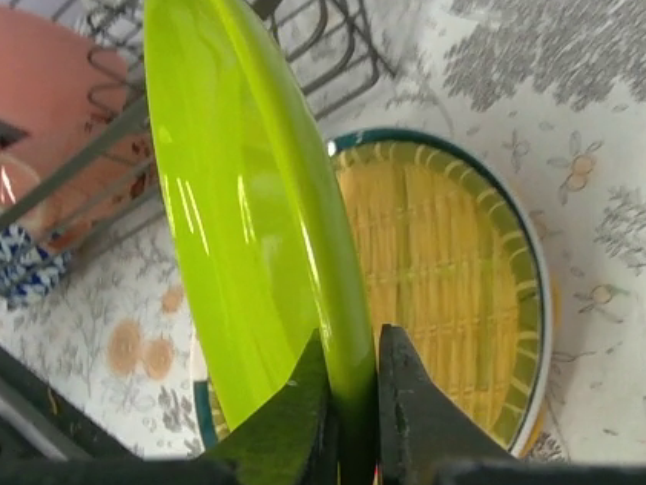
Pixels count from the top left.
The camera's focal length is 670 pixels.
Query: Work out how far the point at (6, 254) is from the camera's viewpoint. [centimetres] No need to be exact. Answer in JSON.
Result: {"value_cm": 47}
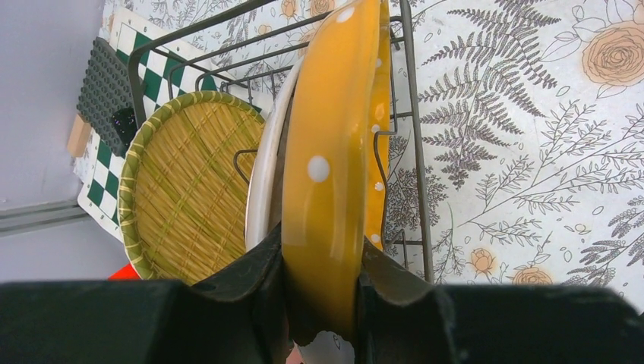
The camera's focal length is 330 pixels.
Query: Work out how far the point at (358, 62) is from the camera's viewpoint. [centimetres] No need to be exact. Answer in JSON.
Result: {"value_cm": 10}
